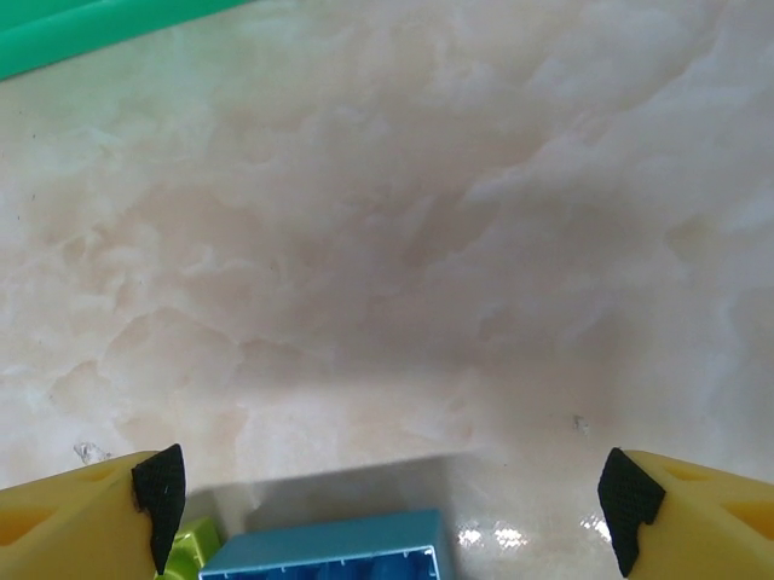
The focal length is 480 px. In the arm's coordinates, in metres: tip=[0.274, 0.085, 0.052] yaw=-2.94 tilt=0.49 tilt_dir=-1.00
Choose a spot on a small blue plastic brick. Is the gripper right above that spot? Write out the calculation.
Small blue plastic brick: pixel (399, 546)
Where the gripper would land: (418, 417)
Gap right in the image ~ -0.003 m
Gap up in the image ~ -0.028 m
Image right, in the arm's axes = (cos(yaw), sin(yaw)) = (cos(-2.94), sin(-2.94)) = (-0.980, -0.200)
Image up, in the arm's axes = (-sin(yaw), cos(yaw)) = (0.200, -0.980)
Move = gap right * image right + gap up * image up = -0.003 * (-0.980, -0.200) + (-0.028) * (0.200, -0.980) = (-0.003, 0.028) m
Target = tip + move = (0.274, 0.085) + (-0.003, 0.028) = (0.271, 0.113) m
Length of the move = sqrt((-0.003)**2 + 0.028**2) = 0.028 m
Lined up (within 0.02 m)? 0.028 >= 0.02, so no
